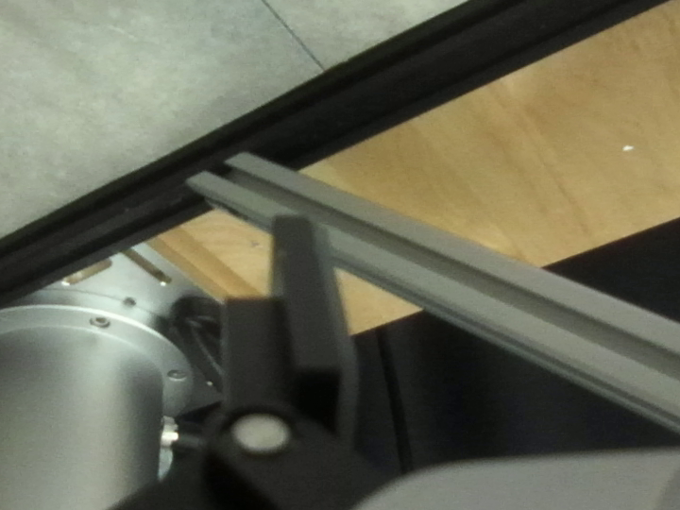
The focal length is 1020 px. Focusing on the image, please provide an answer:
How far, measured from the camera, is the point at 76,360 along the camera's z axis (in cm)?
44.6

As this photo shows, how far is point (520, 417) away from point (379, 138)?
13.57 inches

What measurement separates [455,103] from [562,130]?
0.043 metres

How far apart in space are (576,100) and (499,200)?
0.185ft

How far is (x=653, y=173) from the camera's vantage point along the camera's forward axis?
0.412m

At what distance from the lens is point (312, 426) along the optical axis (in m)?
0.113

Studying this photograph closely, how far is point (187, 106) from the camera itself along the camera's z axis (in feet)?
1.186

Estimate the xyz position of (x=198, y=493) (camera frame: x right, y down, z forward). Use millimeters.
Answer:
(-15, 26, 111)

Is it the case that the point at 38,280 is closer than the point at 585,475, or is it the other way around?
the point at 585,475

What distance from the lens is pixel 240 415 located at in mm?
116

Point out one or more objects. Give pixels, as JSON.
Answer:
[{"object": "long silver metal rail", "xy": [557, 310]}]

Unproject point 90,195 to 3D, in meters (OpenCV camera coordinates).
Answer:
(-0.099, -0.024, 0.394)

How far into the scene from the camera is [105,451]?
42.8 cm

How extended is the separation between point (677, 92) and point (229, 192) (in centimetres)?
16.2

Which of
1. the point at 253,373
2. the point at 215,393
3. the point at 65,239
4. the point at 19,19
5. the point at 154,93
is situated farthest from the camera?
the point at 215,393

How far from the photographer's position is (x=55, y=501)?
404mm

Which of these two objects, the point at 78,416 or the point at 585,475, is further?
the point at 78,416

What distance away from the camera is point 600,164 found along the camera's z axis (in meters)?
0.408
